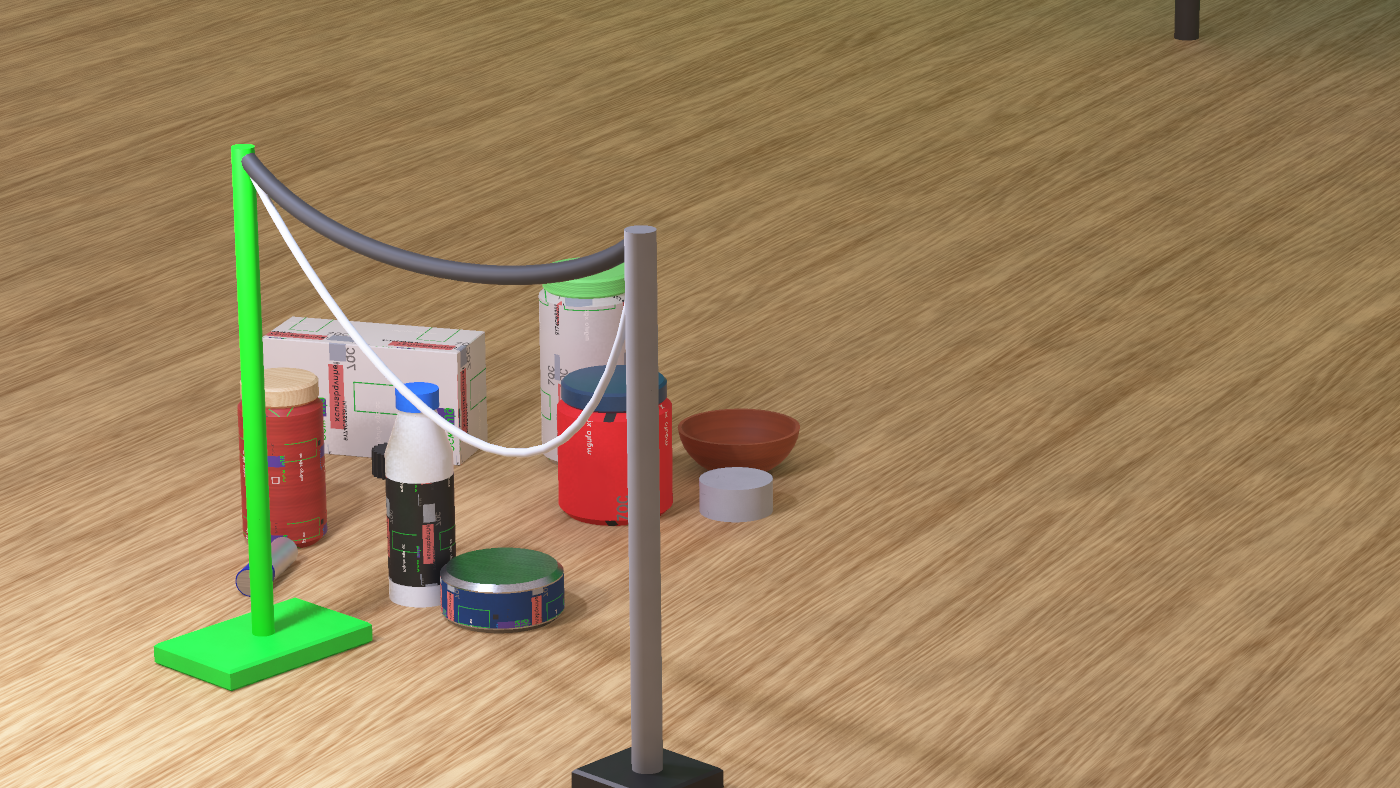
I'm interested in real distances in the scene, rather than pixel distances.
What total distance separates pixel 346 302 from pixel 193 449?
43.0 cm

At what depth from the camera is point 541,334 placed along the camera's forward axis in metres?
3.079

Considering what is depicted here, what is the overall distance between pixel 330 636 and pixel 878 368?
77.3 centimetres

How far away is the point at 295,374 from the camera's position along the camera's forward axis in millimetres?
2913

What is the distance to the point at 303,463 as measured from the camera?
9.507ft

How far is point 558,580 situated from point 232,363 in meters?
0.696

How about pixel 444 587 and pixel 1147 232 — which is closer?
pixel 444 587

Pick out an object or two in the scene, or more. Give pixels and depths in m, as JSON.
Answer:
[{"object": "bottle", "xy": [418, 501], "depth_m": 2.776}, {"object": "can", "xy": [502, 590], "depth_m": 2.736}]

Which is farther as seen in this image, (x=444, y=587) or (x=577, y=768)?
(x=444, y=587)

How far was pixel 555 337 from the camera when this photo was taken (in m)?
3.062

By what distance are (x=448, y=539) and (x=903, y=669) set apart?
0.341 meters

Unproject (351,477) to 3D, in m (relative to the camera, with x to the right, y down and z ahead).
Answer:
(-0.265, 0.064, 3.077)

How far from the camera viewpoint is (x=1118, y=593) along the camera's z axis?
281.4 centimetres

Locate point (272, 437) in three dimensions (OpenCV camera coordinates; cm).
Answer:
(-30.5, 3.1, 288.6)

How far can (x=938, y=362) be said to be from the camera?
3358 mm

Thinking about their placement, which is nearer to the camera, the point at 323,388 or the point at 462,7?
the point at 323,388

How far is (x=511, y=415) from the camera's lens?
3226 millimetres

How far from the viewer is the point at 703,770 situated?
2.471 m
